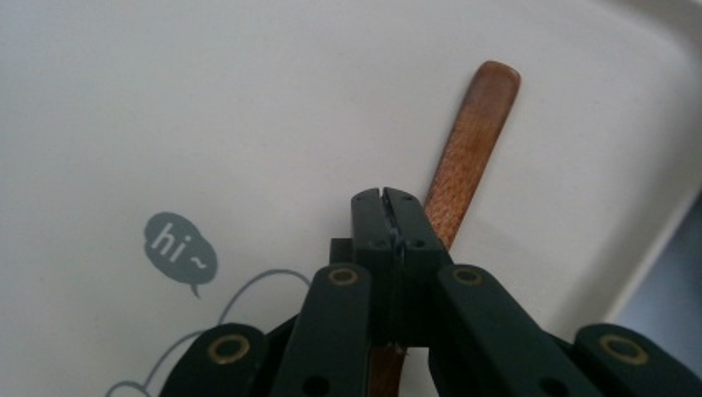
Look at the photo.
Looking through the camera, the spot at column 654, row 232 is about 4.5 inches away.
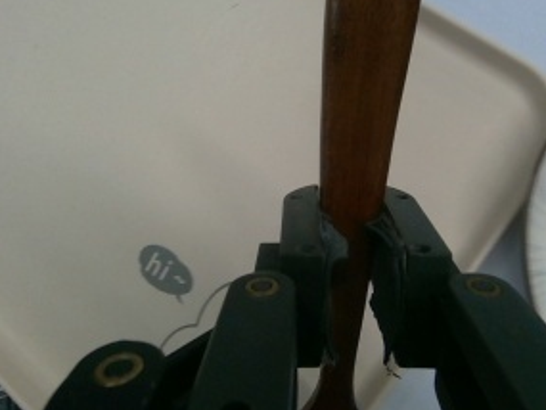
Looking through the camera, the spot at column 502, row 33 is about 7.8 inches away.
